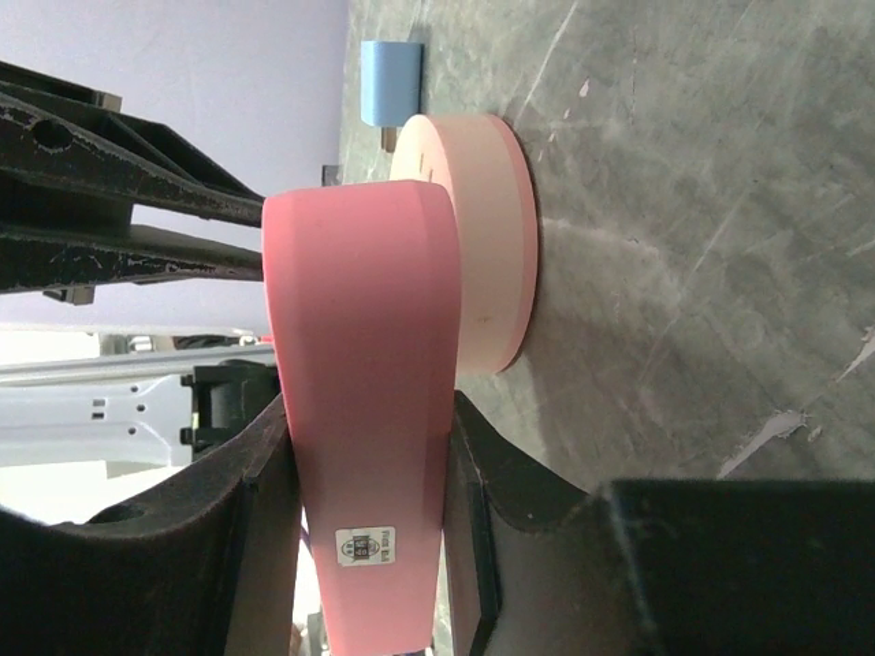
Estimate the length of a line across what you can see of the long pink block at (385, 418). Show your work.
True size ~ 2.9 cm
Edges: (290, 427), (451, 412)
Size in the image = sqrt((451 - 290)**2 + (427 - 412)**2) = 162 px
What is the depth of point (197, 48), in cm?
54.8
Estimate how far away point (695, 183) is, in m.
0.124
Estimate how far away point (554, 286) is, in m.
0.186
